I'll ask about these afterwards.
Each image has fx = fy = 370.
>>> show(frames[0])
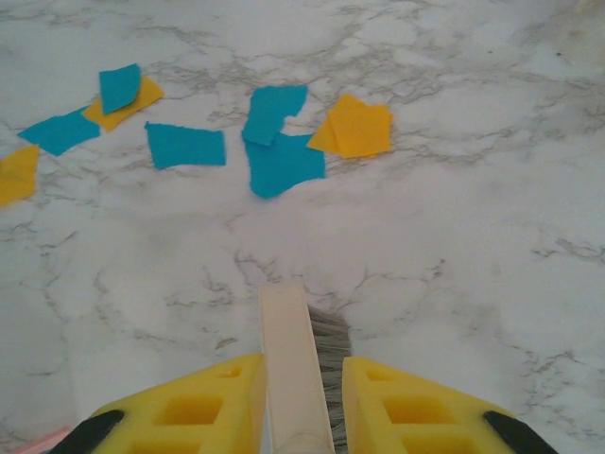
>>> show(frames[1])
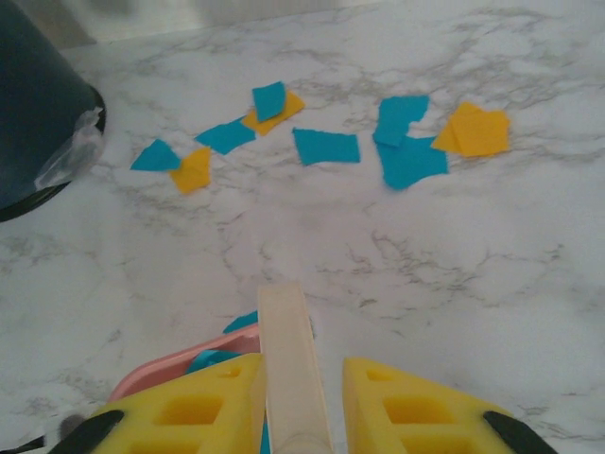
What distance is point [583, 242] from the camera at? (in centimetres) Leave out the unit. 28.8
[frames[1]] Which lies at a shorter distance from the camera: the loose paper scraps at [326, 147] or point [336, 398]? point [336, 398]
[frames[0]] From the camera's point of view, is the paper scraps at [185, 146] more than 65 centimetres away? No
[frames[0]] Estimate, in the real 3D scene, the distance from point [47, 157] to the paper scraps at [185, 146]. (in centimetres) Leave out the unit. 11.9
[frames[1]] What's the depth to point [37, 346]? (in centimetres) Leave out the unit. 34.1
